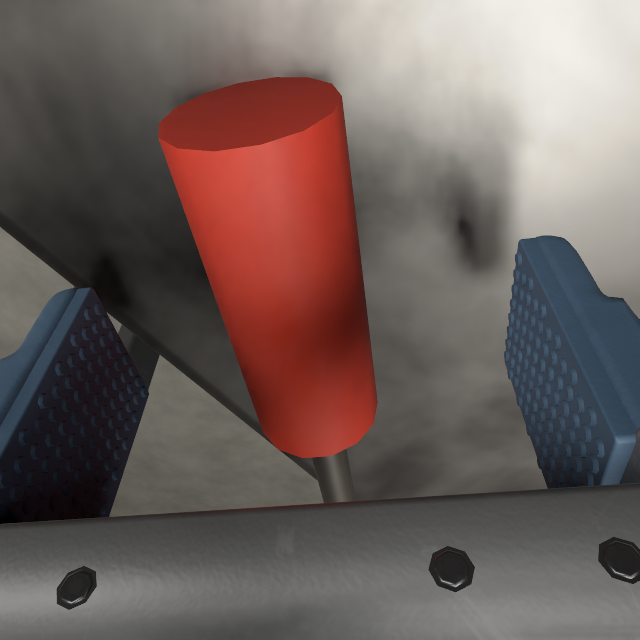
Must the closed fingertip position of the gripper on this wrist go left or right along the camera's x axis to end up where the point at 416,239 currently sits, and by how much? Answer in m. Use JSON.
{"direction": "right", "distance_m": 0.028}

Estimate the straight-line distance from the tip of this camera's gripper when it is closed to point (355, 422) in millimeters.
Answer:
32

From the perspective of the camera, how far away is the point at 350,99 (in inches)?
4.69

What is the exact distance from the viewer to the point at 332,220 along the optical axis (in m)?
0.107

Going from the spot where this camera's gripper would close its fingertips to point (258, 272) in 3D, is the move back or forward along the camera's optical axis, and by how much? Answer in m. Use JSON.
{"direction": "back", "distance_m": 0.024}

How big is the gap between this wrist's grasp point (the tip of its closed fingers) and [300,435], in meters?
0.032

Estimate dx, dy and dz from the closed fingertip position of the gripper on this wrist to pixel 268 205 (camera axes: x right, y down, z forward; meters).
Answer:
(-0.007, -0.022, -0.034)

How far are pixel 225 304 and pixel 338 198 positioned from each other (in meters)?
0.035

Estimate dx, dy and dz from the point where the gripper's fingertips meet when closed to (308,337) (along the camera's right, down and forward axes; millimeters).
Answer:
(0, 3, -12)

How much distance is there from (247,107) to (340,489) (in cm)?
12.8

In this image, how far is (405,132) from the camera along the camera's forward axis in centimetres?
12.4

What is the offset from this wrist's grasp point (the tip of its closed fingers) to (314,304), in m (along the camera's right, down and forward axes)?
(0.001, -0.005, -0.017)

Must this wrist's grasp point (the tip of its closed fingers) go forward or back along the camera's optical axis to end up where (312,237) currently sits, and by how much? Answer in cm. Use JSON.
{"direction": "back", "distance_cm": 2.7}

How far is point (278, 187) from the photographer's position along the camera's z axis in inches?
3.76

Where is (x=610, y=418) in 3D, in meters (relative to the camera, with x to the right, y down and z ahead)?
(0.042, 0.014, 0.078)

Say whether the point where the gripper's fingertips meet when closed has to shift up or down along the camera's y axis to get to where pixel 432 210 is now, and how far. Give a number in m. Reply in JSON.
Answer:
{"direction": "up", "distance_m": 0.029}

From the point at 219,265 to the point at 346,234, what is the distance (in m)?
0.027

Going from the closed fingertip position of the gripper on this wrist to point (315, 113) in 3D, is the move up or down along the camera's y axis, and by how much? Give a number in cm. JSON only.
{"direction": "up", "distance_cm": 3.8}

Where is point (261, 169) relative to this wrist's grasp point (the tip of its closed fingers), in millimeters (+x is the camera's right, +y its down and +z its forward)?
(-8, -27, -39)

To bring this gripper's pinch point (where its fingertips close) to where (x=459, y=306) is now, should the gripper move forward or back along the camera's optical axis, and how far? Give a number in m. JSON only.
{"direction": "forward", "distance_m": 0.027}
